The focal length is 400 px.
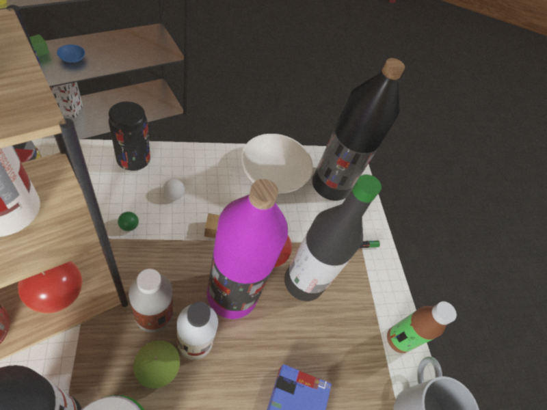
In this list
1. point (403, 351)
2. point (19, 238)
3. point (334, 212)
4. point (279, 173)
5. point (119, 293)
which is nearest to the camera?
point (19, 238)

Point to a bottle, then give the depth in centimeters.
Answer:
(152, 301), 54.0 centimeters

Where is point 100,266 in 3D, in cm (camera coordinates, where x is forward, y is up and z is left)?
(65.9, -10.2, 28.4)

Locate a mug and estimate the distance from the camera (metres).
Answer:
(436,393), 0.642 metres

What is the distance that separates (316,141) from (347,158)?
1183 millimetres

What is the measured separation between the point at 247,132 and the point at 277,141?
3.300 ft

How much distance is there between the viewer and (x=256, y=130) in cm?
185.2

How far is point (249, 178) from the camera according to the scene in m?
0.777

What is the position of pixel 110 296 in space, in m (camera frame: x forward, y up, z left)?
(0.636, -0.146, 0.259)

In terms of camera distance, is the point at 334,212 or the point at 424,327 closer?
the point at 334,212

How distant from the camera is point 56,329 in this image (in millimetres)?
596

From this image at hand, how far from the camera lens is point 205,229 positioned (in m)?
0.715

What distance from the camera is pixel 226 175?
32.37 inches

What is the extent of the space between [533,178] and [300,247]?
6.323 ft

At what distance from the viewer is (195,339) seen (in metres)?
0.535

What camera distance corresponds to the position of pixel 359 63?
2300 millimetres

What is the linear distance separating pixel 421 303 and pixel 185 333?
1.224 m

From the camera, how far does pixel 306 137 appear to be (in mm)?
1894

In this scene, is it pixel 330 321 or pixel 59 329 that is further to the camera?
pixel 330 321
